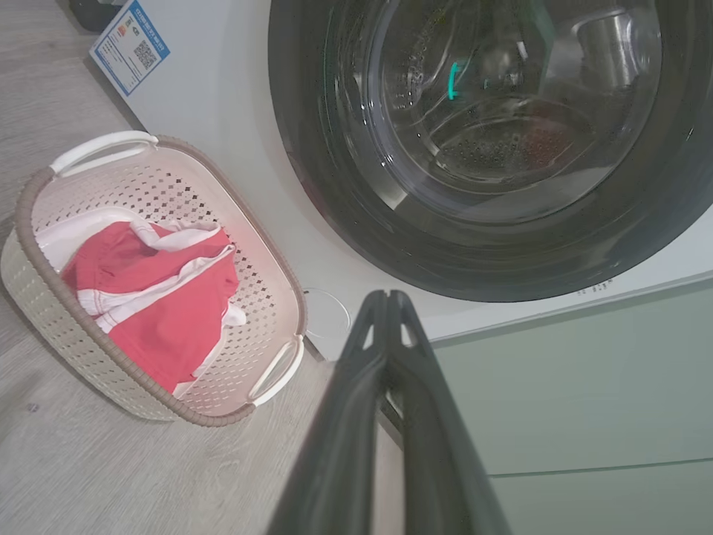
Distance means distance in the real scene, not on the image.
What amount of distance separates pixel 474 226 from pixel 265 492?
0.52 meters

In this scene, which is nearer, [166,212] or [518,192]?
[518,192]

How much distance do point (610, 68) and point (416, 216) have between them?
0.26 meters

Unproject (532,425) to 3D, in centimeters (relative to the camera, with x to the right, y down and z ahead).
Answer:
(34.9, 31.4, 67.1)

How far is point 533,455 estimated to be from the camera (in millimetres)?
723

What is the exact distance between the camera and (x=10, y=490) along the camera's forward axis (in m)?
0.35

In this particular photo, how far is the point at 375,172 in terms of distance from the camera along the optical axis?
1.570 feet

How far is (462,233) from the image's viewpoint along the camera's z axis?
1.537 ft

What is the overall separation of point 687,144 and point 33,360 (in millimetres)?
718

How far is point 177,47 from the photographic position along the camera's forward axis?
494 mm

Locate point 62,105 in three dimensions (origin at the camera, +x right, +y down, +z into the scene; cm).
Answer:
(-39.6, -21.8, 52.7)

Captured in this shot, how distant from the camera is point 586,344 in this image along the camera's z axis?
0.53 metres

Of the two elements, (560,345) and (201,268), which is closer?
(201,268)

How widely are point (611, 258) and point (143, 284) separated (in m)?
0.52

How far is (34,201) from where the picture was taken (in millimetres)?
325

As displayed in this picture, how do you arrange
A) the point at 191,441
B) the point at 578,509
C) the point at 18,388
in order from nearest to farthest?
1. the point at 18,388
2. the point at 191,441
3. the point at 578,509

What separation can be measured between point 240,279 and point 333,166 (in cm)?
22.1

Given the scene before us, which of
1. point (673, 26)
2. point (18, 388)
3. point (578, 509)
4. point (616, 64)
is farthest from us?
point (578, 509)

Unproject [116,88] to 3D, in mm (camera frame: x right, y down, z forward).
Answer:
(-344, -258, 562)

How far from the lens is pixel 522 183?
0.45 metres

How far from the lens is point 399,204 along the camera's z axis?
483 mm

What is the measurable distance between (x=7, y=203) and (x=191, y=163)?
201 mm

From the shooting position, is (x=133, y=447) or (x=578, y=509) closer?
(x=133, y=447)
